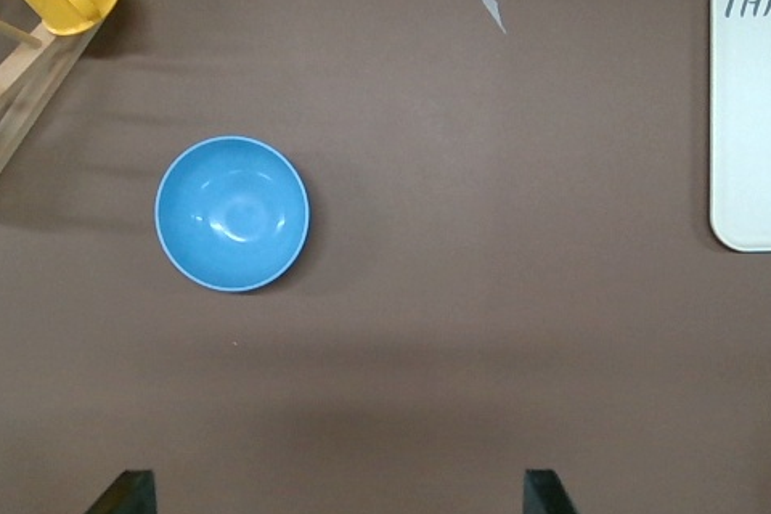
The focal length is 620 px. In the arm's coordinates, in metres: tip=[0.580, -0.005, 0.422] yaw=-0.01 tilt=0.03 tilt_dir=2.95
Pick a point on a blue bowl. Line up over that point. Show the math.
Blue bowl: pixel (232, 204)
Where the gripper would land: (386, 278)
Offset right in the image ≈ -0.141 m
Offset up in the image ≈ 0.072 m
Image right, in the arm's axes = (cos(yaw), sin(yaw)) = (cos(-0.01), sin(-0.01)) = (1.000, -0.010)
Image up, in the arm's axes = (-sin(yaw), cos(yaw)) = (0.010, 1.000)
Move = offset right × image right + offset up × image up = -0.141 × (1.000, -0.010) + 0.072 × (0.010, 1.000) = (-0.140, 0.073) m
Target = tip + move = (0.580, -0.005) + (-0.140, 0.073) = (0.440, 0.068) m
Length of the move = √((-0.140)² + 0.073²) = 0.158 m
Lined up to begin with (within 0.02 m)? 0.158 ≥ 0.02, so no
